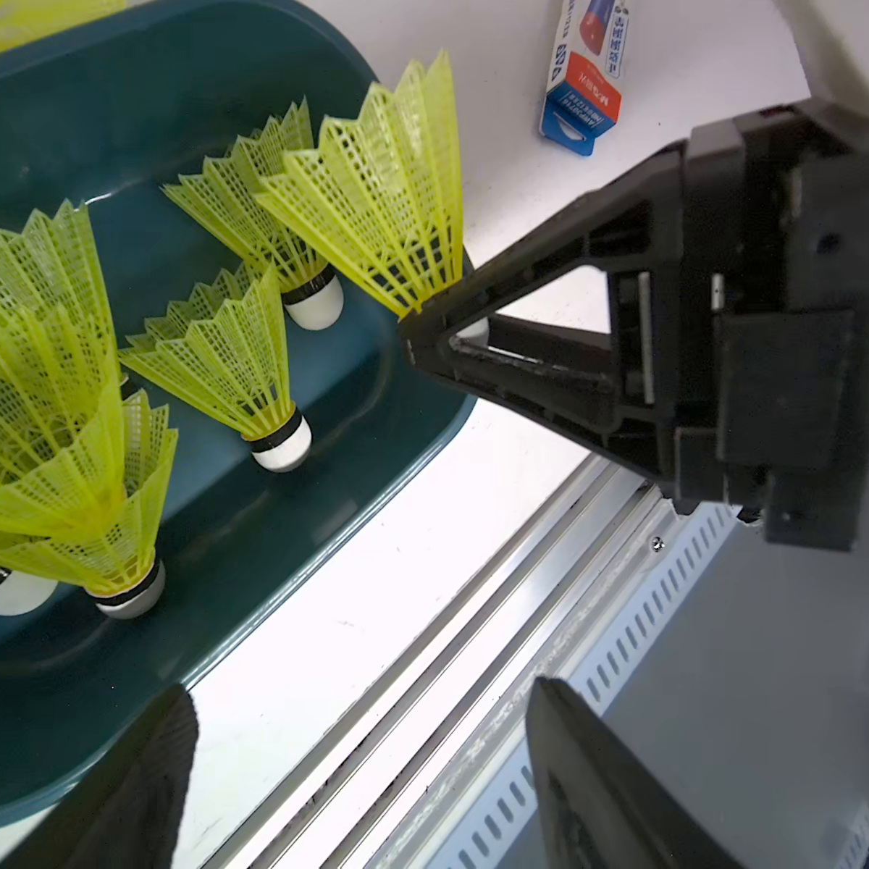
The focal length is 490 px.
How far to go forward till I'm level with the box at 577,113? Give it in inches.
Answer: approx. 11.2 inches
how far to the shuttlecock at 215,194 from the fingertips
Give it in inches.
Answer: approx. 6.7 inches
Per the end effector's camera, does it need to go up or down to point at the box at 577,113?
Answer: up
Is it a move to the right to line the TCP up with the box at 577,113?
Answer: yes
